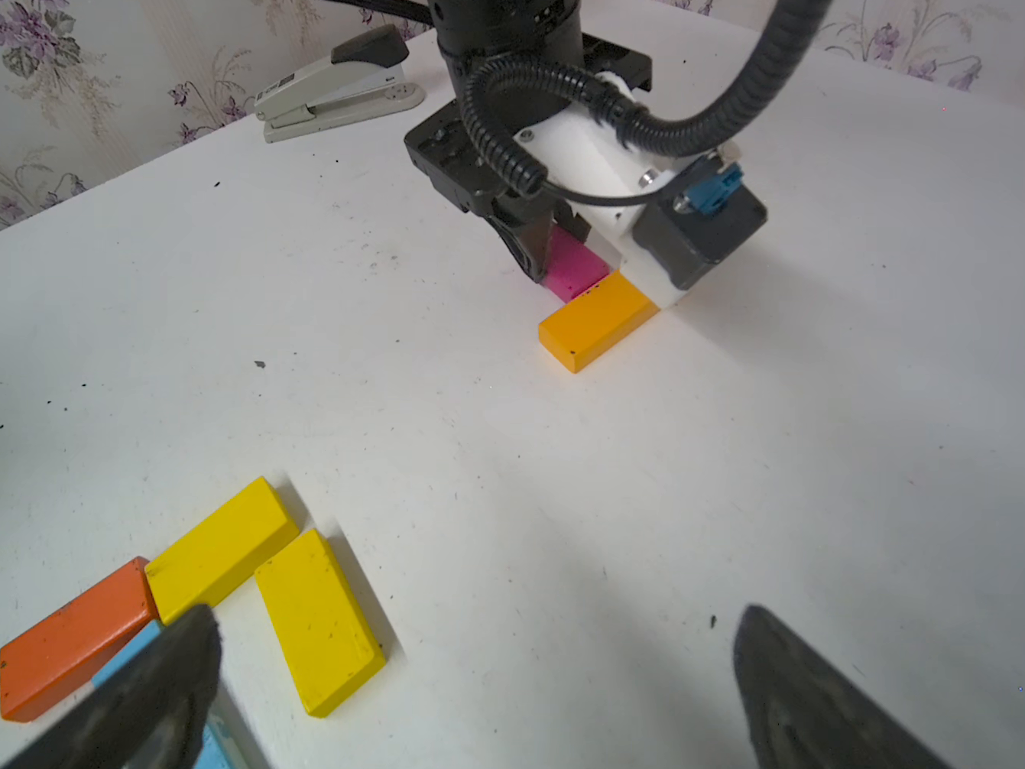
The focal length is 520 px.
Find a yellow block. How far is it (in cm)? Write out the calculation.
Position in the image: (331, 650)
Opposite edges: (280, 553), (350, 694)
Span in pixels = √((350 - 280)² + (694 - 553)²) = 157 px
Physical span ≈ 6.0 cm
Depth = focal length · physical span / span in pixels = 520 · 6.0 / 157 = 19.9 cm
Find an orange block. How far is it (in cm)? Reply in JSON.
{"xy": [56, 657], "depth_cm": 21.1}
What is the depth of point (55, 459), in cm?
29.3
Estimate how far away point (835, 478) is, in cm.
22.0
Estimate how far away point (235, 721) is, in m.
0.200
